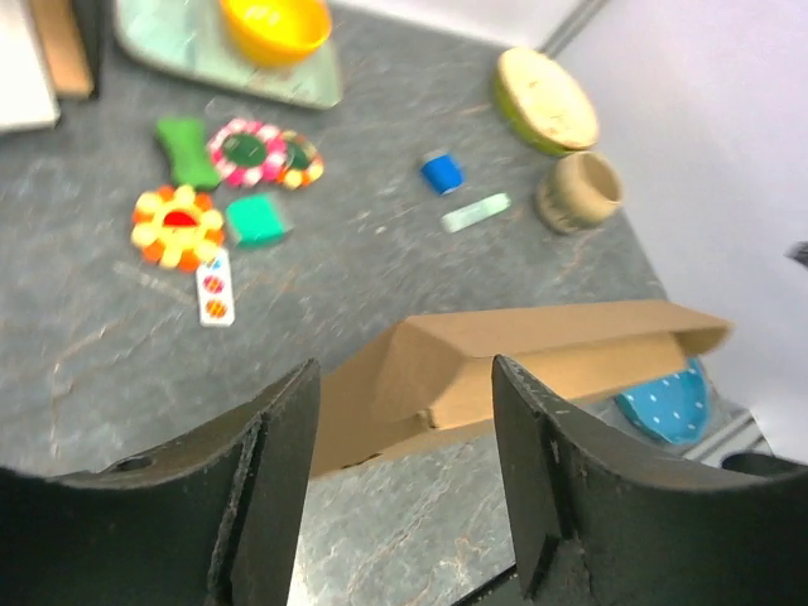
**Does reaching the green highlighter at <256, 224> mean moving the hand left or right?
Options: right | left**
left

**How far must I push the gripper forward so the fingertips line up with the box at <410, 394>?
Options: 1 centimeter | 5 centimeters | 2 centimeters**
5 centimeters

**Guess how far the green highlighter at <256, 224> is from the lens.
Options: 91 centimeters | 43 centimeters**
43 centimeters

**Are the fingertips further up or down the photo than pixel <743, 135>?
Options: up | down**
down

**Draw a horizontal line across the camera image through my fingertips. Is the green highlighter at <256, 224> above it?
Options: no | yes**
yes

